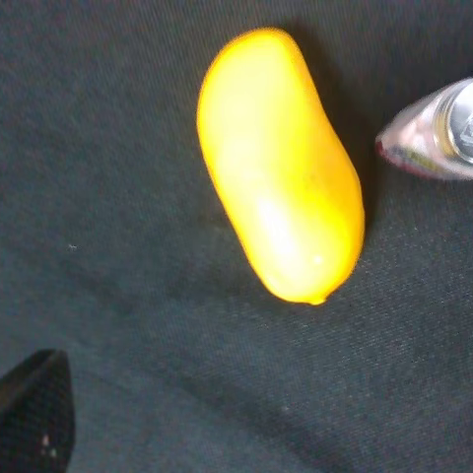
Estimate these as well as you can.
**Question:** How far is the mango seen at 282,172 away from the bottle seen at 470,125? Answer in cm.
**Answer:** 7.2 centimetres

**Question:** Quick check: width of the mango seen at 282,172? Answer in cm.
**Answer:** 5.7 centimetres

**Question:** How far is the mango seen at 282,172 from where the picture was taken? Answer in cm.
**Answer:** 24.2 centimetres

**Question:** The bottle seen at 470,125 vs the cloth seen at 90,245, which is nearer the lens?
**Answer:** the bottle

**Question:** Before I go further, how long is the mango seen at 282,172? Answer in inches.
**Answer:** 4.5 inches

